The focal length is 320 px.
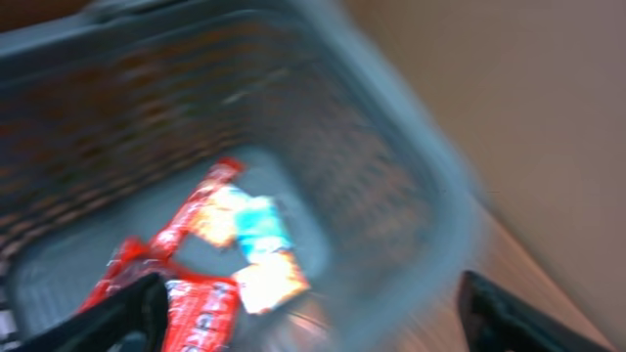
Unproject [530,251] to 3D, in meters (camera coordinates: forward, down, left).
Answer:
(0.535, 0.127, -0.369)

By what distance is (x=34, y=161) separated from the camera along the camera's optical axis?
0.290 m

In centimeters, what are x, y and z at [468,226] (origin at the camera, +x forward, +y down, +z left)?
(21.1, 3.3, -10.3)

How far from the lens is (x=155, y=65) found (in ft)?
0.919

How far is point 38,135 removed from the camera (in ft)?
0.887

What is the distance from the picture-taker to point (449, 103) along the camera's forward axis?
517 millimetres

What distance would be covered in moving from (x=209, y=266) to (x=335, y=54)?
0.302 m

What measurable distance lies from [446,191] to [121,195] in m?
0.384

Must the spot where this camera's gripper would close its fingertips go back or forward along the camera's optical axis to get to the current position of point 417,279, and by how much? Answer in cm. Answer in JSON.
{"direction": "forward", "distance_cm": 10.7}

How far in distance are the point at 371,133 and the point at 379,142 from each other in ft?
0.035

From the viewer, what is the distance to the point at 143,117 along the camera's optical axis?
323 millimetres

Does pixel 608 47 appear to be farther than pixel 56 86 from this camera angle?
Yes

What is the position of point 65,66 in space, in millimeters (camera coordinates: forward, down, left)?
(238, -83, 188)

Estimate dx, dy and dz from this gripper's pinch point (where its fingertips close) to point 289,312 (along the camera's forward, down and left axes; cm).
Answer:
(29.5, 13.3, 2.9)

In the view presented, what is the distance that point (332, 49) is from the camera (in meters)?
0.263

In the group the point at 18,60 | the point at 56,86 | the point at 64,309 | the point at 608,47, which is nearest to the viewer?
the point at 18,60

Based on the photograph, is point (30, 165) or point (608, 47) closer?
point (30, 165)

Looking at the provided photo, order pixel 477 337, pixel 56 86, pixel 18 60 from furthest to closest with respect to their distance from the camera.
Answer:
pixel 56 86
pixel 18 60
pixel 477 337

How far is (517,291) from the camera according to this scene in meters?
0.502

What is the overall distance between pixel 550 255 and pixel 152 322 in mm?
620

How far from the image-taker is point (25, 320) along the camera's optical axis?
0.348 meters

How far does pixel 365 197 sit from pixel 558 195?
33.3 centimetres

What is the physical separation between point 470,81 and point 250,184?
358mm

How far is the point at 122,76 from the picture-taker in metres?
0.271

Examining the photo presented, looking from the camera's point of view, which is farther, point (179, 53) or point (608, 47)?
point (608, 47)

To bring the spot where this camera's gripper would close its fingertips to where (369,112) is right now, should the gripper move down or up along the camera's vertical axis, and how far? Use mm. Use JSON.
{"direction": "up", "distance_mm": 86}

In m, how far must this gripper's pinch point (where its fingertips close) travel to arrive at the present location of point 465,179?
0.165
